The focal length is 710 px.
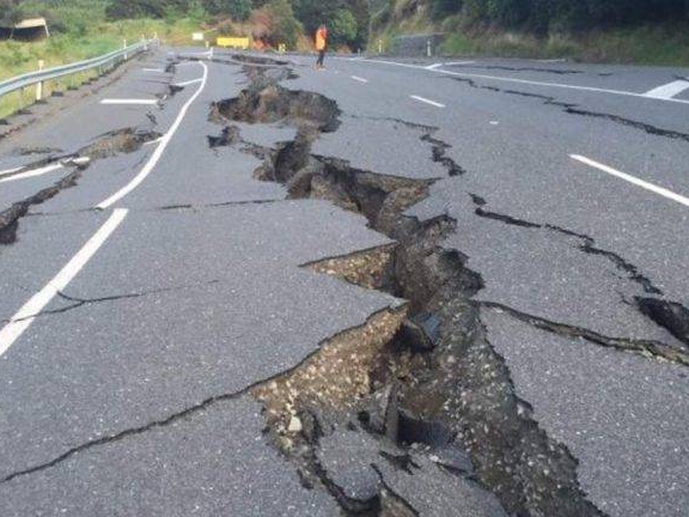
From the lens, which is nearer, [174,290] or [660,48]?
[174,290]

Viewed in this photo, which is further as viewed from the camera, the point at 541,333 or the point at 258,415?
the point at 541,333

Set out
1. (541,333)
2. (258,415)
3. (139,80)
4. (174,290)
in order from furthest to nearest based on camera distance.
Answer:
1. (139,80)
2. (174,290)
3. (541,333)
4. (258,415)

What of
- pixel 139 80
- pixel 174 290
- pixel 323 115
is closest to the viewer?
pixel 174 290

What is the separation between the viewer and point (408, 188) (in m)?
7.30

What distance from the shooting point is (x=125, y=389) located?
3.59 m

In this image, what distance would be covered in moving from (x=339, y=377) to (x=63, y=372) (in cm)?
149

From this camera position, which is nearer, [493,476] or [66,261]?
[493,476]

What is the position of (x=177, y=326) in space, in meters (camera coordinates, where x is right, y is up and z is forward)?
(-1.02, -0.41, 4.31)

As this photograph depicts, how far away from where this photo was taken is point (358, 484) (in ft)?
9.73

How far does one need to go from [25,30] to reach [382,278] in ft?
235

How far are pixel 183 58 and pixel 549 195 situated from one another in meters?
27.8

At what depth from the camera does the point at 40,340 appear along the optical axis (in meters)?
4.15

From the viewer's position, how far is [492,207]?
6410mm

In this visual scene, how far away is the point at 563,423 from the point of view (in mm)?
3262

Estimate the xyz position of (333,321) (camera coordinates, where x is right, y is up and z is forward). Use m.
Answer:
(-0.07, -0.38, 4.36)

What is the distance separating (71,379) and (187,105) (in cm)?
1170

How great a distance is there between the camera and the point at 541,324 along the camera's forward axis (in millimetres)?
4196

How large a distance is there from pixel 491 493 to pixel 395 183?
15.6 feet

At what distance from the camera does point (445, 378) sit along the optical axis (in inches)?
158

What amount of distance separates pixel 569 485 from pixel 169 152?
807cm

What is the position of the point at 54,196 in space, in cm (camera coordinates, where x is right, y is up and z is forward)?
(-312, 66, 755)

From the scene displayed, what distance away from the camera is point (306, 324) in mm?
4299
